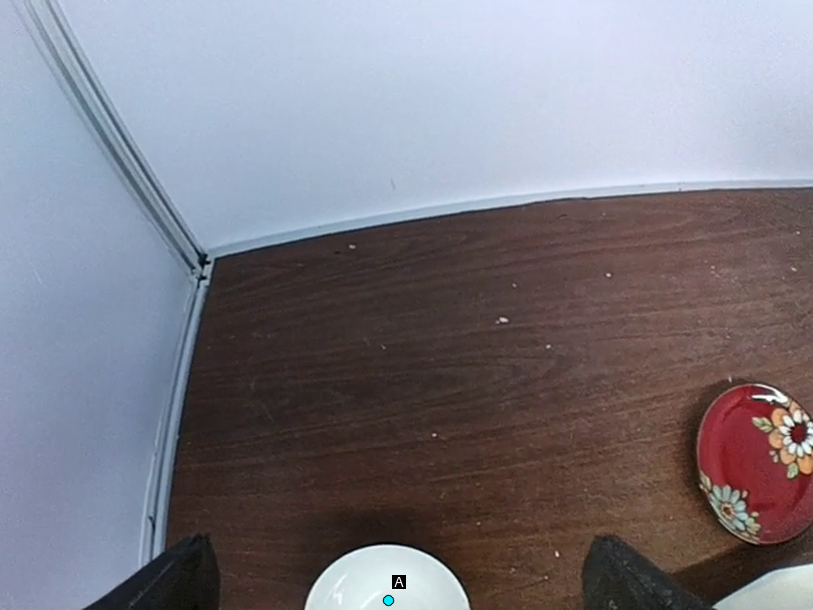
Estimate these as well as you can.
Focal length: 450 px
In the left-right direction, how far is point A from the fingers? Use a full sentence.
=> The left/right gap between the gripper fingers and point A measures 0.4 inches to the left.
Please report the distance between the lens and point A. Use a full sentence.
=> Looking through the camera, point A is about 12.2 inches away.
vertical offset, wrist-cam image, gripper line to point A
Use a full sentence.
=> In the end effector frame, the vertical misalignment between the approach axis and point A is 9.0 inches down.
